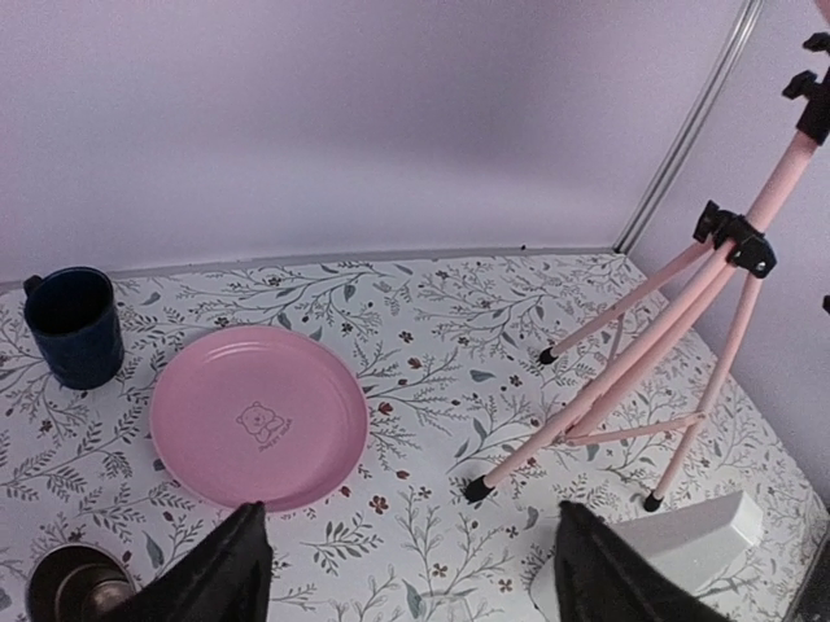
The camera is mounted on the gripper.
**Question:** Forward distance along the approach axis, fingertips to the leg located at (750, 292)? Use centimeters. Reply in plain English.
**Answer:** 18.8 centimetres.

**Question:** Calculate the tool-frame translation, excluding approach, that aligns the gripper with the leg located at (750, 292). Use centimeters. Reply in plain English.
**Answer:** It's 26.0 centimetres to the right and 2.1 centimetres down in the gripper's frame.

